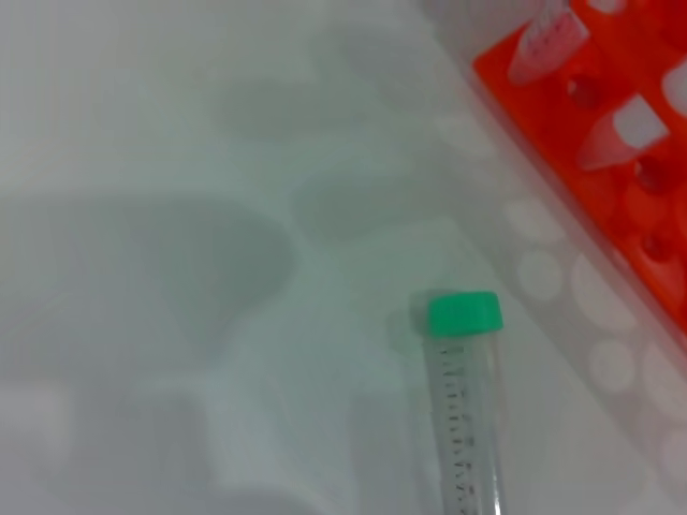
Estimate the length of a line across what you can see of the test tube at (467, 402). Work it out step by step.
True span ≈ 2.0 cm
Edge pixels: (431, 403), (496, 402)
Apparent span = √((496 - 431)² + (403 - 402)²) = 65 px
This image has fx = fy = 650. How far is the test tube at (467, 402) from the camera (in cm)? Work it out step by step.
Distance from the camera = focal length · true span / apparent span = 650 · 2.0 / 65 = 20.0 cm
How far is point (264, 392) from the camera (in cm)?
18.1
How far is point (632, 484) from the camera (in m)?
0.20
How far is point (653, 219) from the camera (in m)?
0.22
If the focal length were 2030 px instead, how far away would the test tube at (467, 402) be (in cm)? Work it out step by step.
Distance from the camera = focal length · true span / apparent span = 2030 · 2.0 / 65 = 62.5 cm
